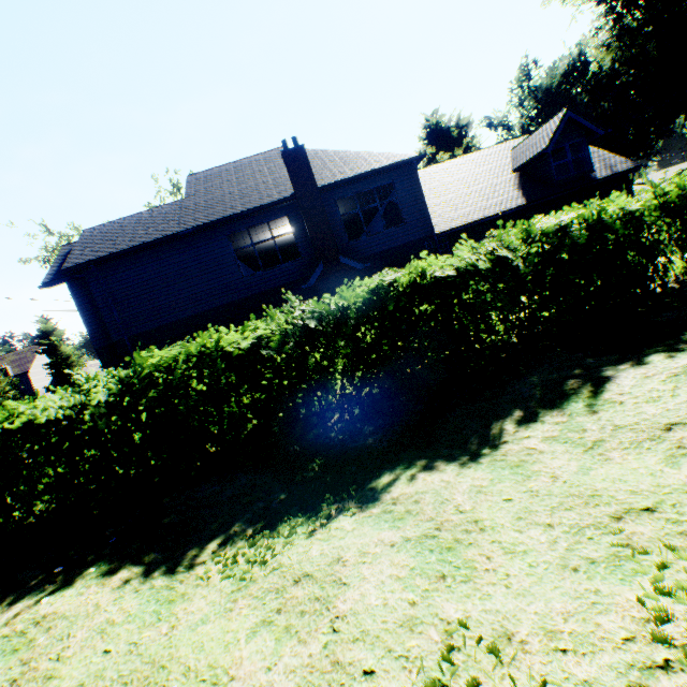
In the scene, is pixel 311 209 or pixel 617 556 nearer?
pixel 617 556

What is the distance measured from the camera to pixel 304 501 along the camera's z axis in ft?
15.2

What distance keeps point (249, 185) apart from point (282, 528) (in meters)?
16.4

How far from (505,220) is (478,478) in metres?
15.6

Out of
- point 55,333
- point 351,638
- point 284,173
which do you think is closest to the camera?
point 351,638

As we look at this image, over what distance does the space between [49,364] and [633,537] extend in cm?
6212

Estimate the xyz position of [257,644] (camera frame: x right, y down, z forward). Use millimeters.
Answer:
(-693, 2416, 2756)

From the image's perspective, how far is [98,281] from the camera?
14.7 metres

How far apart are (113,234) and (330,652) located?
18.4 meters

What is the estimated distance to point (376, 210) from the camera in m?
22.4

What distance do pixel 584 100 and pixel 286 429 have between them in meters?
66.7

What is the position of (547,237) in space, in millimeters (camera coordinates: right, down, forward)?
(3811, -1971, 6402)

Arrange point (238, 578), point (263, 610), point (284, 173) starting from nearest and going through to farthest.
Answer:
point (263, 610)
point (238, 578)
point (284, 173)

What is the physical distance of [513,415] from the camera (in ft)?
15.7

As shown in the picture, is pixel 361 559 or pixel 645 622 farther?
pixel 361 559

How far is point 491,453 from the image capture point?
4.26 m

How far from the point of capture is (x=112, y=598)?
148 inches

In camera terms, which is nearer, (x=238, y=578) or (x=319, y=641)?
(x=319, y=641)

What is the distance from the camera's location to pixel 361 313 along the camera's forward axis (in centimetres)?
609

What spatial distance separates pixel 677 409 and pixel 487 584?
2.94m

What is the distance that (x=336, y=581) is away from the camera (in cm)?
304

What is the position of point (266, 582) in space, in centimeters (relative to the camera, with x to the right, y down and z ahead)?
(-77, 239, 343)

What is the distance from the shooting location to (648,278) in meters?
6.72
